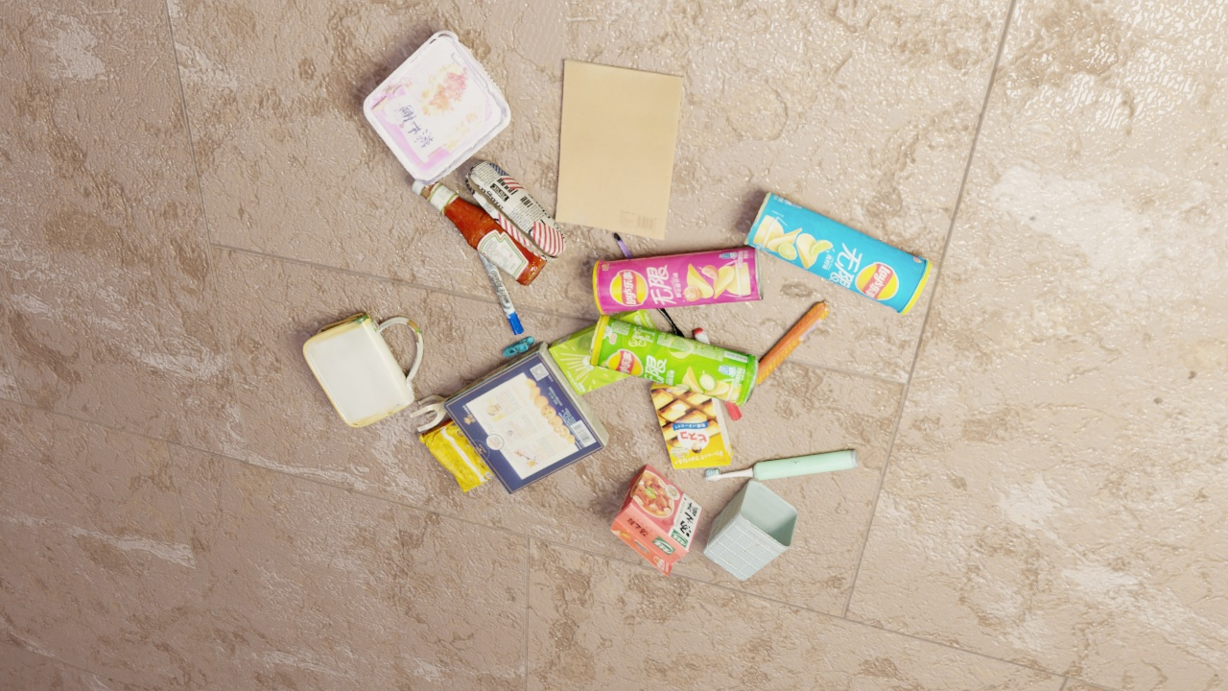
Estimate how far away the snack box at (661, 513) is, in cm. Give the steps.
Opposite edges: (626, 493), (690, 546)
Actual size: about 12.2 cm
Size in the image = sqrt((690 - 626)^2 + (546 - 493)^2) = 83 px
Focal length: about 880 px
Depth = focal length * actual size / size in the image = 880 * 12.2 / 83 = 129.3 cm
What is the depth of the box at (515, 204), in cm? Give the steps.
Opposite edges: (472, 166), (560, 254)
Actual size: about 16.4 cm
Size in the image = sqrt((560 - 472)^2 + (254 - 166)^2) = 124 px
Depth = focal length * actual size / size in the image = 880 * 16.4 / 124 = 116.4 cm
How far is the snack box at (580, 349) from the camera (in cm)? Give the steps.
Opposite edges: (560, 368), (656, 327)
Actual size: about 14.6 cm
Size in the image = sqrt((656 - 560)^2 + (368 - 327)^2) = 104 px
Depth = focal length * actual size / size in the image = 880 * 14.6 / 104 = 123.5 cm
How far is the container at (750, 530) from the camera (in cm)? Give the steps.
Opposite edges: (779, 495), (724, 569)
Actual size: about 13.4 cm
Size in the image = sqrt((779 - 724)^2 + (569 - 495)^2) = 92 px
Depth = focal length * actual size / size in the image = 880 * 13.4 / 92 = 128.2 cm
